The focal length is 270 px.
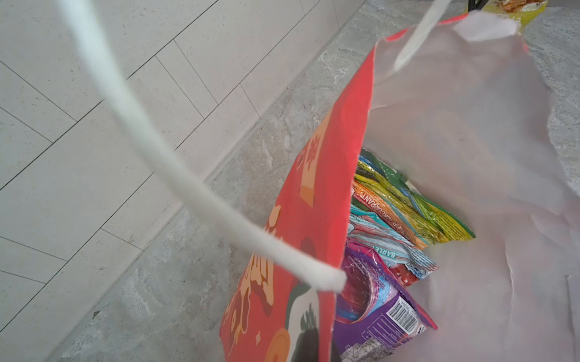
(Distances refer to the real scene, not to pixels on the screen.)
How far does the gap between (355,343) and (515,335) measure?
16.2 centimetres

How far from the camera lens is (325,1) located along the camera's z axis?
0.639m

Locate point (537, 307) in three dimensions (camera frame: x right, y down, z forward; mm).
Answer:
(256, 122, 252)

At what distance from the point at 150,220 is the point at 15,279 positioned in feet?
0.580

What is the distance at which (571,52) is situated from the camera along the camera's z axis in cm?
39.8

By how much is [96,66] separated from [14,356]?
16.27 inches

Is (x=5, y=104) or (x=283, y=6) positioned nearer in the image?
(x=5, y=104)

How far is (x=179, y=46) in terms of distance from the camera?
453 mm

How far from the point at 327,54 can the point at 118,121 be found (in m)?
0.434

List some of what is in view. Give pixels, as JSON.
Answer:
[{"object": "white cord handle", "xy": [150, 150]}]

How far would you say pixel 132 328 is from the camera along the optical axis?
41.7 centimetres

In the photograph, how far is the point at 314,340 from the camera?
8.4 cm

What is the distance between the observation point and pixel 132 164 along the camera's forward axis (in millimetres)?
460

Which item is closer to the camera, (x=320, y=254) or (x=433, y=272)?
(x=320, y=254)

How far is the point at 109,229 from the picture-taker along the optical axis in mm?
467

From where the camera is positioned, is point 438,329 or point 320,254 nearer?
point 320,254

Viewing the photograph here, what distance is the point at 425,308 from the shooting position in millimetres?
288

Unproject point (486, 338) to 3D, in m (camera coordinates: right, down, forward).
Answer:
(0.202, 0.151, 0.254)
